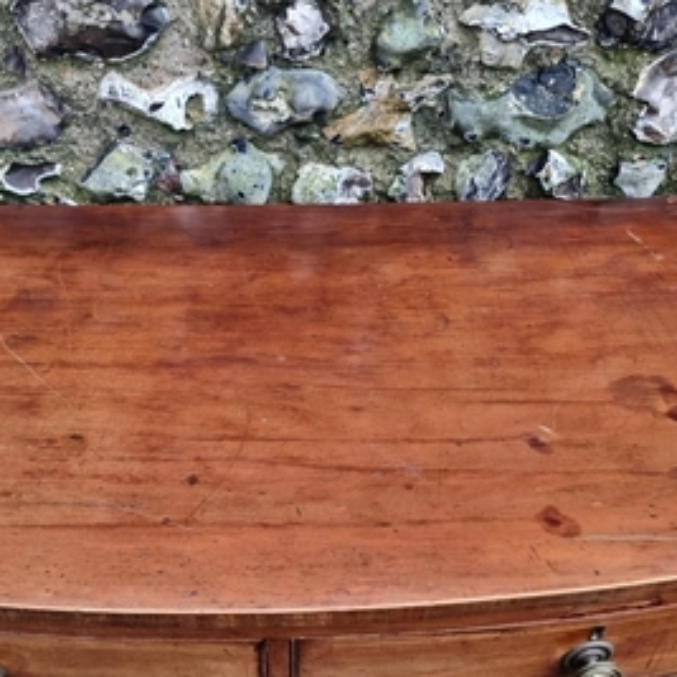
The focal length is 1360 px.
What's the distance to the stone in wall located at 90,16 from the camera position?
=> 1.5 m
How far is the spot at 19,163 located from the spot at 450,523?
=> 0.7 m
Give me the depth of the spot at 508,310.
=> 1.4 m
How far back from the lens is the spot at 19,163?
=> 1.6 m
